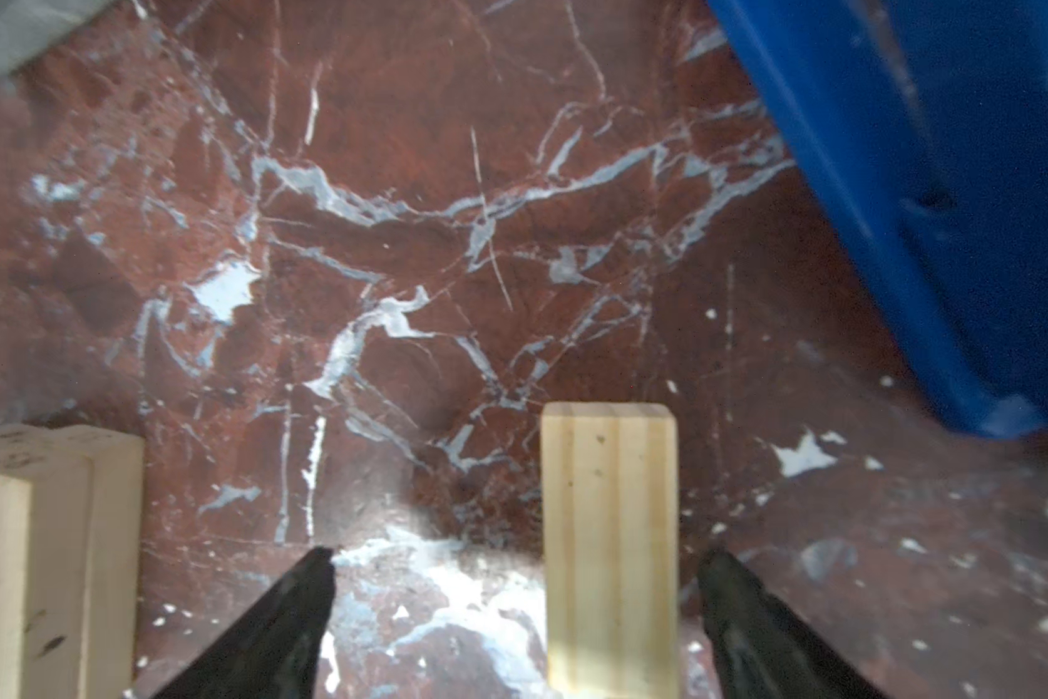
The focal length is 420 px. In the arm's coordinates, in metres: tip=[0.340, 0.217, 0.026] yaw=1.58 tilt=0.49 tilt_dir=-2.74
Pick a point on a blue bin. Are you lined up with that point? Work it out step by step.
Blue bin: pixel (967, 174)
Spot straight below the gripper: (520, 529)
Gap right in the image ≈ 0.078 m
Gap up in the image ≈ 0.072 m
Image right, in the arm's axes = (cos(yaw), sin(yaw)) = (cos(1.58), sin(1.58)) = (-0.009, 1.000)
Image up, in the arm's axes = (-sin(yaw), cos(yaw)) = (-1.000, -0.009)
Move = gap right × image right + gap up × image up = 0.078 × (-0.009, 1.000) + 0.072 × (-1.000, -0.009) = (-0.073, 0.077) m
New position = tip + move = (0.340, 0.217) + (-0.073, 0.077) = (0.267, 0.294) m
Length of the move = √((-0.073)² + 0.077²) = 0.106 m
Lined up (within 0.02 m)? 0.106 ≥ 0.02, so no
